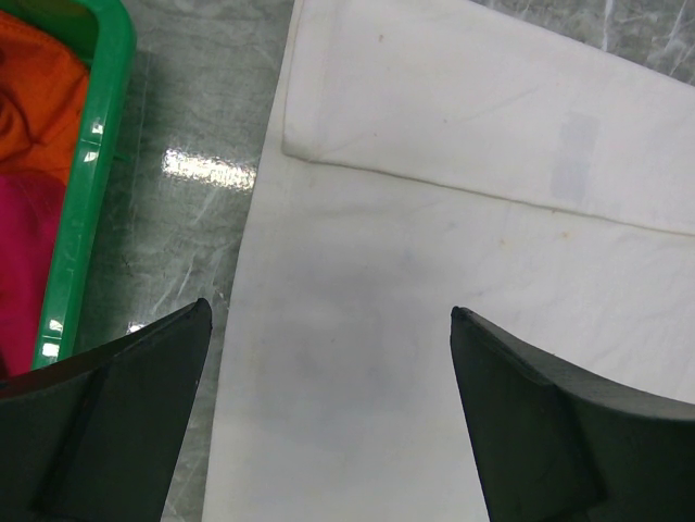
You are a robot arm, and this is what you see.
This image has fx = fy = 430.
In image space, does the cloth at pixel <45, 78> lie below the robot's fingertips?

No.

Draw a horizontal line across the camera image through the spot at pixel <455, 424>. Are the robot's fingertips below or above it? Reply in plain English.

The robot's fingertips appear above the spot at pixel <455, 424> in the camera image.

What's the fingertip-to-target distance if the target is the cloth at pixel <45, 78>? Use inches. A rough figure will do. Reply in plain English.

The distance separating the cloth at pixel <45, 78> from the fingertips is 7 in.

